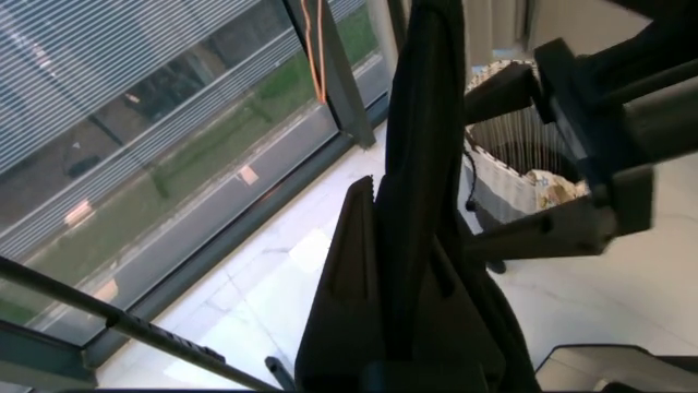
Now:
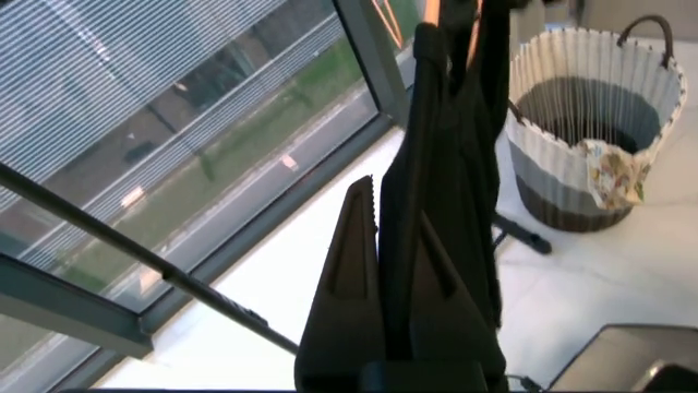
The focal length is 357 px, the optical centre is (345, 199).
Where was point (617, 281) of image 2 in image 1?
[564, 296]
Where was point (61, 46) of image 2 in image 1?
out of view
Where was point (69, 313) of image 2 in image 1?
out of view
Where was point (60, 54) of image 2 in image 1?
out of view
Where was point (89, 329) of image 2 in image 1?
[18, 368]
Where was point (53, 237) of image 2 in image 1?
out of view
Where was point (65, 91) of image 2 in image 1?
out of view
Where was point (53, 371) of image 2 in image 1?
out of view
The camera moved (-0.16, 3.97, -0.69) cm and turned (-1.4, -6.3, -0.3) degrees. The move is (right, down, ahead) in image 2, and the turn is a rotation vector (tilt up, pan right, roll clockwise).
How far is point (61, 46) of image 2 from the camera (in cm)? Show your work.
In image 1: out of view, so can't triangulate
Depth by eye ≈ 96.3 cm
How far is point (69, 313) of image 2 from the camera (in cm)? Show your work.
In image 1: out of view, so can't triangulate
Depth by eye ≈ 118.4 cm
